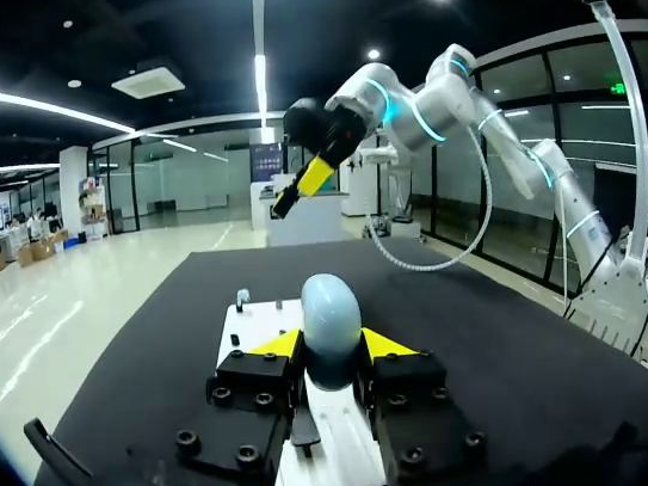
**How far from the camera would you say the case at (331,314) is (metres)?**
It's 0.092 metres away.

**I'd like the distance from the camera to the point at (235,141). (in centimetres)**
That's 453.7 centimetres.

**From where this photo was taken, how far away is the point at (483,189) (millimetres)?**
Looks like 2438 millimetres.

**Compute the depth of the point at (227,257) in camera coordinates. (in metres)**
I'd estimate 0.651 metres.

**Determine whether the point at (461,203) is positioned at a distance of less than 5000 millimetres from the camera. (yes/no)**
Yes

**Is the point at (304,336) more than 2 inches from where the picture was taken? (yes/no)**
Yes

